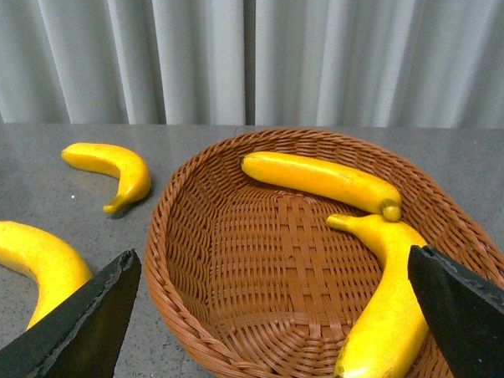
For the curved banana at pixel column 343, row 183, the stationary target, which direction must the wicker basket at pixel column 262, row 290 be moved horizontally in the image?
Right.
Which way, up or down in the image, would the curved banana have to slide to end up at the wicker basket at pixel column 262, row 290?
Down.
